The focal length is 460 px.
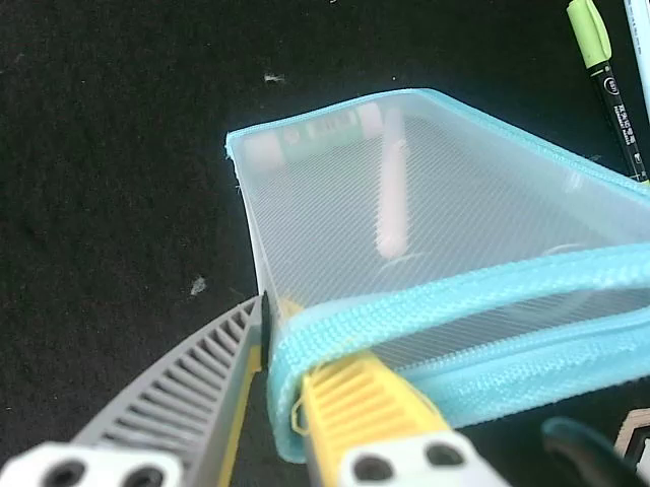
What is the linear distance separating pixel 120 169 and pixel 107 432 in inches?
9.36

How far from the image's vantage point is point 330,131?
0.860 ft

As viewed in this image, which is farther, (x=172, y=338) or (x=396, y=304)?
(x=172, y=338)

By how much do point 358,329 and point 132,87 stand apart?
249 mm

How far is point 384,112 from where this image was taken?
26.1 centimetres

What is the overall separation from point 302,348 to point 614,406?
0.275 metres

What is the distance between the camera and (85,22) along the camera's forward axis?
290 millimetres

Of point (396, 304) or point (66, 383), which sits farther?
point (66, 383)

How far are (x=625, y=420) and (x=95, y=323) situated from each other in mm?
337

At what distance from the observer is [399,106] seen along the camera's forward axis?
10.31 inches

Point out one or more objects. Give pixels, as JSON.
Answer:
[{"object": "pouch", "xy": [428, 223]}]

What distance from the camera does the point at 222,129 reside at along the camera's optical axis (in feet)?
0.944

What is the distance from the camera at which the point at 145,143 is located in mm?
289

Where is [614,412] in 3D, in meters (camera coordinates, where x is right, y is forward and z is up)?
(0.188, 0.287, -0.109)

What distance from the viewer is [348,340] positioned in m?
0.105

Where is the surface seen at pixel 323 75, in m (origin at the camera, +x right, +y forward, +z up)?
(0.006, 0.286, 0.100)

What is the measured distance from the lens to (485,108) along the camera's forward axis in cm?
28.5

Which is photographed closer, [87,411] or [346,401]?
[346,401]
